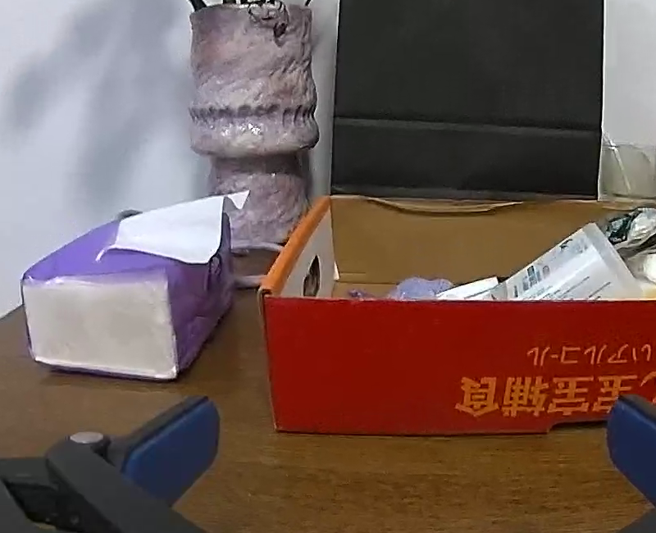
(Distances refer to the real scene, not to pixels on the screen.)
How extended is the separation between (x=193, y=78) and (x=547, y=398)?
0.47 meters

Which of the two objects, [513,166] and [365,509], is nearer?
[365,509]

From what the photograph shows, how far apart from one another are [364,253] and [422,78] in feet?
0.61

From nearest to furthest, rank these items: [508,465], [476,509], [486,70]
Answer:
[476,509] → [508,465] → [486,70]

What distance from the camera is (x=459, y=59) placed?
54.1cm

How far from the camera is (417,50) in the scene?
21.46 inches

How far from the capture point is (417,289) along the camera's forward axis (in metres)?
0.44

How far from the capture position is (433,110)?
556 mm

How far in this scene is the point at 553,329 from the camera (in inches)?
10.03

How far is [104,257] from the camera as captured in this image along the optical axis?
336 mm

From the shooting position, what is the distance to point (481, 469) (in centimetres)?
25.4

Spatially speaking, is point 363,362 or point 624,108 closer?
point 363,362

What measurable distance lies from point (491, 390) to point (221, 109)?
40.8 centimetres

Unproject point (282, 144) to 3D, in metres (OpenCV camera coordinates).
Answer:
(-0.045, -0.117, 0.586)

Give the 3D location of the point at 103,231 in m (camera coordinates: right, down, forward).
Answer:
(-0.145, -0.021, 0.377)

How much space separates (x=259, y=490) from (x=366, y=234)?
0.901 feet

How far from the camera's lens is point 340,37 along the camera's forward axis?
0.55 meters
